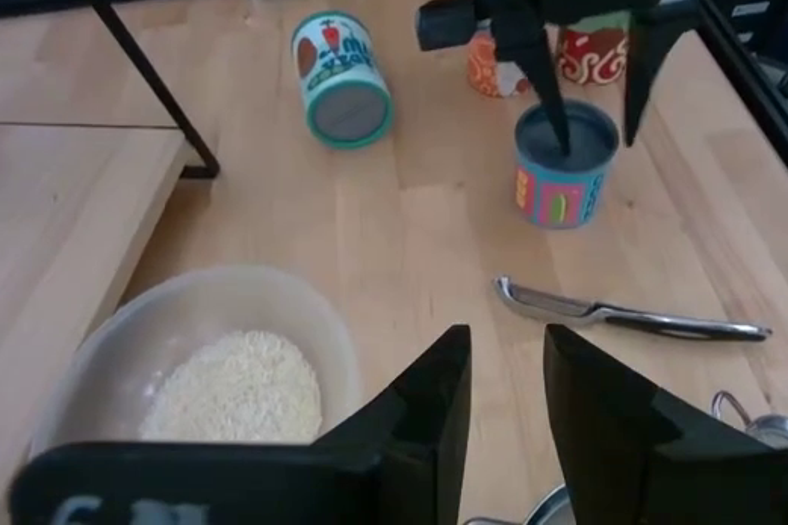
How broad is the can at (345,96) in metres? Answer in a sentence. That'd be about 0.057 meters.
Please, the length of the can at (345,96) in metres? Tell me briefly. Best guess, 0.103 meters.
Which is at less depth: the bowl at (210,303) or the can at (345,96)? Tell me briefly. The bowl, it seems.
